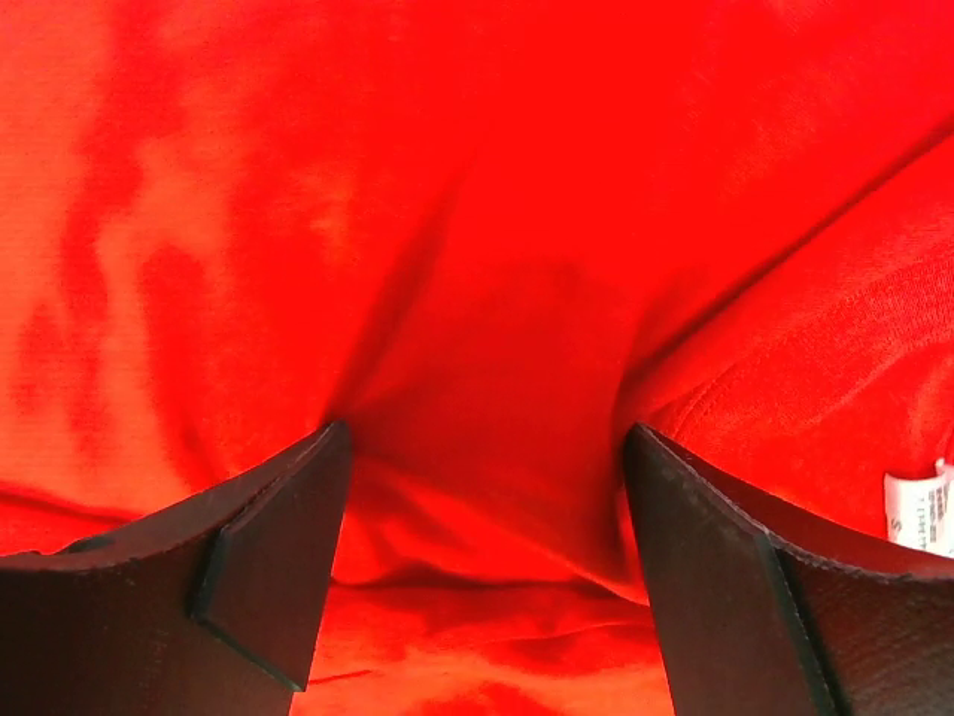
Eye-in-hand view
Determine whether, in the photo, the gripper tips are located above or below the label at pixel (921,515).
The gripper tips appear above the label at pixel (921,515) in the photo.
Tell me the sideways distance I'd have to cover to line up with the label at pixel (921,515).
The left/right gap between the gripper fingers and the label at pixel (921,515) measures 0.112 m right.
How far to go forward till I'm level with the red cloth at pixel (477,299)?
The gripper's remaining advance to be level with the red cloth at pixel (477,299) is 0.014 m.
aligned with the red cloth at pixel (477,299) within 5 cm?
yes
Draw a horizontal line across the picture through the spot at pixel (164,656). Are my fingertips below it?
No.
